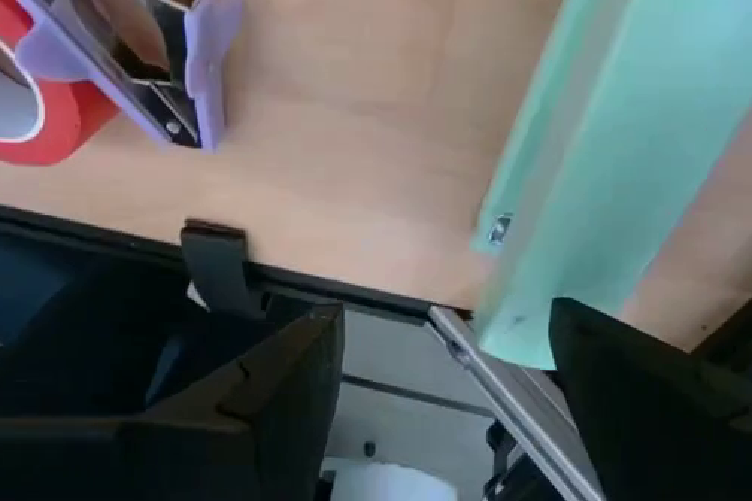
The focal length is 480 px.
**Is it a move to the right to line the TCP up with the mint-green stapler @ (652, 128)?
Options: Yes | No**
Yes

